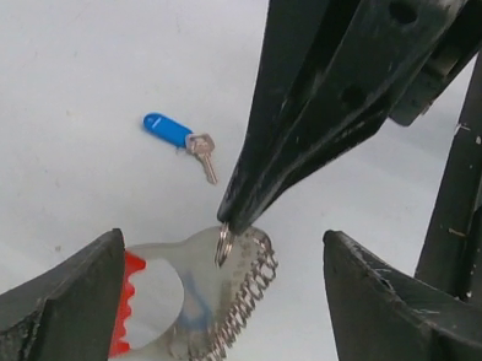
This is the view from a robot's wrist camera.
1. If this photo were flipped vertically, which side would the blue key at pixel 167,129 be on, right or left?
left
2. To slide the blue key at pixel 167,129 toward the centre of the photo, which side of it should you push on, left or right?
left
